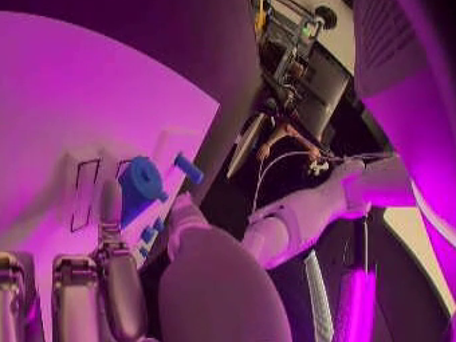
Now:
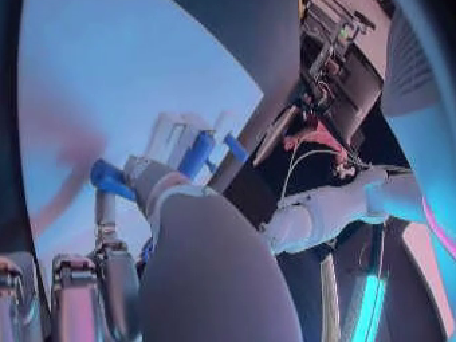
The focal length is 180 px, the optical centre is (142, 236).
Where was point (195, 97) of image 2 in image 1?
[113, 125]
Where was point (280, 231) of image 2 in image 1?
[254, 247]
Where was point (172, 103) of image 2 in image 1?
[78, 142]
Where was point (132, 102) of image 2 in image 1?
[15, 157]
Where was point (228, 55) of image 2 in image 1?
[153, 66]
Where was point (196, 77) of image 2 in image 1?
[107, 101]
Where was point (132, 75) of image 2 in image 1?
[3, 128]
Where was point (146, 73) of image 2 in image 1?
[24, 118]
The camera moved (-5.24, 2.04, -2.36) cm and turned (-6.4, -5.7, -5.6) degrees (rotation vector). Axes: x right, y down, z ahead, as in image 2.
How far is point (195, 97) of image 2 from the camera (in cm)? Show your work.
Same point in image 1: (113, 125)
Lens distortion: too large to triangulate
Depth by eye: about 14.6 cm
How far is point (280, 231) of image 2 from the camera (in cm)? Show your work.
Same point in image 1: (254, 247)
Lens distortion: too large to triangulate
Depth by eye: about 34.1 cm
